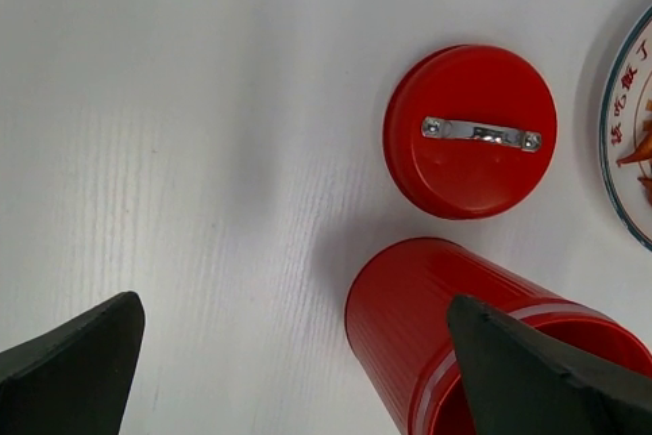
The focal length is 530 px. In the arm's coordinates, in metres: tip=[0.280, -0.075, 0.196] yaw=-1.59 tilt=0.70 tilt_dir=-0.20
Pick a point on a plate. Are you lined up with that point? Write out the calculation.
Plate: pixel (647, 62)
Going straight down, the gripper lands at: (258, 218)
Gap right in the picture: about 0.250 m
Gap up in the picture: about 0.101 m
Picture right, in the arm's axes = (cos(yaw), sin(yaw)) = (cos(-1.59), sin(-1.59)) = (-0.019, -1.000)
Picture up, in the arm's axes = (-sin(yaw), cos(yaw)) = (1.000, -0.019)
Move = gap right * picture right + gap up * picture up = 0.250 * (-0.019, -1.000) + 0.101 * (1.000, -0.019) = (0.096, -0.252) m
Target = tip + move = (0.280, -0.075) + (0.096, -0.252) = (0.376, -0.327) m
Length of the move = sqrt(0.096^2 + (-0.252)^2) = 0.270 m
Lined up (within 0.02 m)? 0.270 >= 0.02, so no
